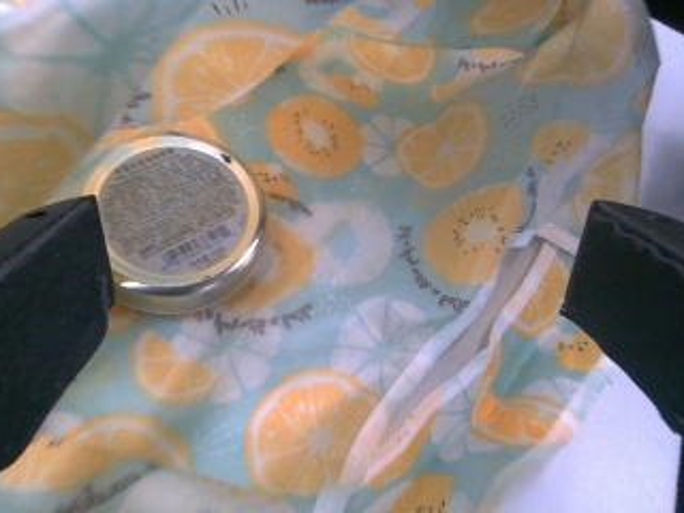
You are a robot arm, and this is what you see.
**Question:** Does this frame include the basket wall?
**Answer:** no

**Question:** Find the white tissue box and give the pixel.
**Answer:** I can't spot any white tissue box.

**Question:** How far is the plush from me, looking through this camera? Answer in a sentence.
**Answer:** I can't find the plush in this picture.

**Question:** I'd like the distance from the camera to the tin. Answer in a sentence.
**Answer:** I'd estimate 16.1 centimetres.

